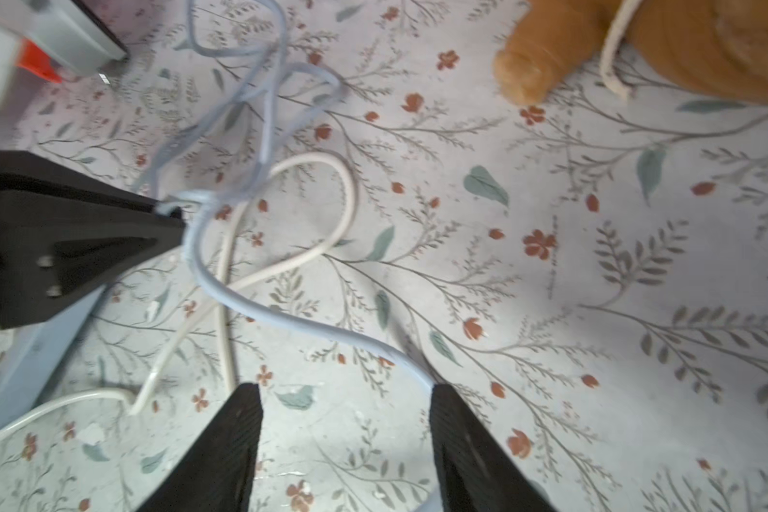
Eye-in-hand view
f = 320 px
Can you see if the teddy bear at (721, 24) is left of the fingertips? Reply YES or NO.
NO
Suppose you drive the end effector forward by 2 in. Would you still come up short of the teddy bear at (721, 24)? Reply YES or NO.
YES
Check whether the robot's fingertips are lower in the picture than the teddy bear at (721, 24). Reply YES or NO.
YES
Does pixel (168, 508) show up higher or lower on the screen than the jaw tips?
lower
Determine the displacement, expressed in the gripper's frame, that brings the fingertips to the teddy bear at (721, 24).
right 6.5 in, up 3.8 in and forward 4.0 in
